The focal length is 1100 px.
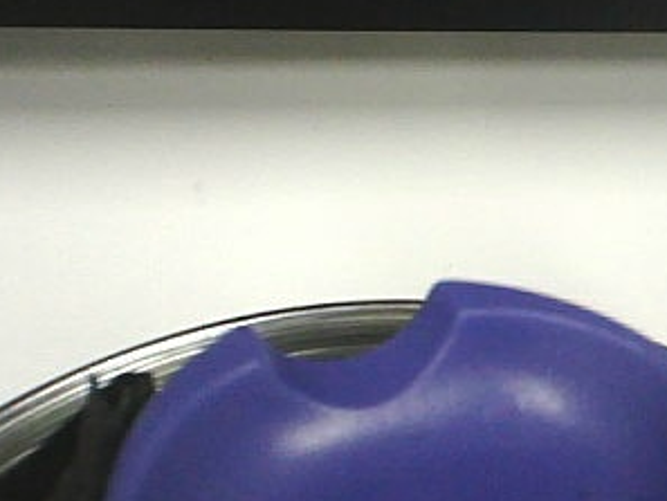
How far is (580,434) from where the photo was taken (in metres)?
0.10

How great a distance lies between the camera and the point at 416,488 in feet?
0.33

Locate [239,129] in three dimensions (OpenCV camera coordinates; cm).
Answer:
(-3.6, -4.7, 43.0)

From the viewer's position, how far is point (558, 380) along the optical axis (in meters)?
0.10

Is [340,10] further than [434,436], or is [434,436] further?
[340,10]

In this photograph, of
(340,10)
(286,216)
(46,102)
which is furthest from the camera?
(286,216)

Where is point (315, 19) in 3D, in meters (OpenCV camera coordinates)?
(-0.006, -0.074, 0.354)

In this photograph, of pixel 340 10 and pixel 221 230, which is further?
pixel 221 230

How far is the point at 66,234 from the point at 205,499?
0.35 metres

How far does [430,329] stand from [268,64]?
32.7cm

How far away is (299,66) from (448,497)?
33.9 cm

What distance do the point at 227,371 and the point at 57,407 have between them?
170 millimetres

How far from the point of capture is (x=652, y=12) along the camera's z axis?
0.37 metres

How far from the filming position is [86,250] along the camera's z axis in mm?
439

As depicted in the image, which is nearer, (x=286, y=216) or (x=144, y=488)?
(x=144, y=488)

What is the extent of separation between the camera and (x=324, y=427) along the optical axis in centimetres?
10.2

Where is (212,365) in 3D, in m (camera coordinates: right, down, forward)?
(-0.011, 0.010, 0.103)

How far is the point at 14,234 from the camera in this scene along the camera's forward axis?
0.43 m

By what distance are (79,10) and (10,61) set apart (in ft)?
0.26

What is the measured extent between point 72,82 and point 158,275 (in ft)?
0.27

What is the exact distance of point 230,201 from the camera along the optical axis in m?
0.44

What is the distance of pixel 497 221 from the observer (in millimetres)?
460

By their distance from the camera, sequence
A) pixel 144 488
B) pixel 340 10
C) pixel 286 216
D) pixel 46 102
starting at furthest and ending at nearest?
pixel 286 216 > pixel 46 102 > pixel 340 10 > pixel 144 488
